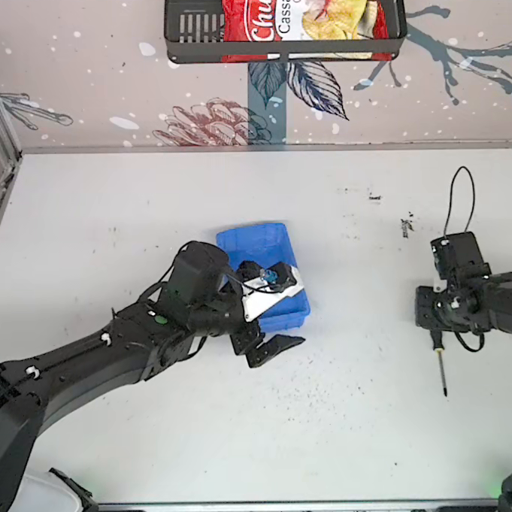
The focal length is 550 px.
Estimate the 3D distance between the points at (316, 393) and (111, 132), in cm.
71.8
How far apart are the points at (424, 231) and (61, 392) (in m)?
0.80
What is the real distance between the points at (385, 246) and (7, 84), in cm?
84.2
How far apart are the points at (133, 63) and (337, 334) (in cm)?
66.0
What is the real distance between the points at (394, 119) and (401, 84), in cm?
8.9
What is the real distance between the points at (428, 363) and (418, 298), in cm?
13.1
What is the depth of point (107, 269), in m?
1.04
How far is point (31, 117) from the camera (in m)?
1.21
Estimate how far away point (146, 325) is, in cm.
63.7
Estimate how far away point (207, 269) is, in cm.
66.9
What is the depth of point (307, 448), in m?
0.84
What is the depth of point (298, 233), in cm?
109.6
